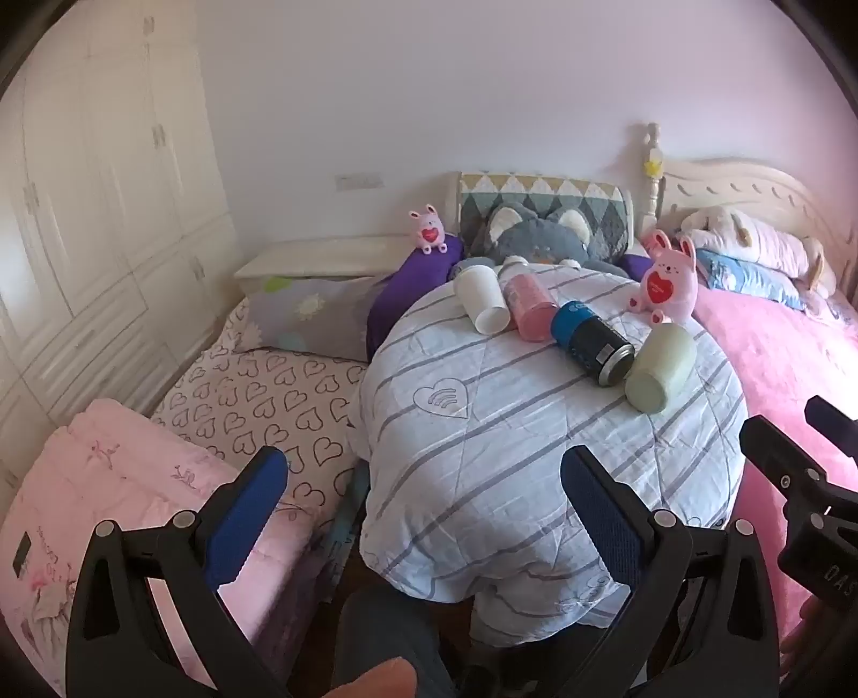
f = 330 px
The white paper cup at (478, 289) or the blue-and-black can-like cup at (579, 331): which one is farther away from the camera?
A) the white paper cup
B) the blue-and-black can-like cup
A) the white paper cup
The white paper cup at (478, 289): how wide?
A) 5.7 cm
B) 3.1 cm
A) 5.7 cm
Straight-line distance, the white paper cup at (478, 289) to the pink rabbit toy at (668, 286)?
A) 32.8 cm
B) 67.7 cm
A) 32.8 cm
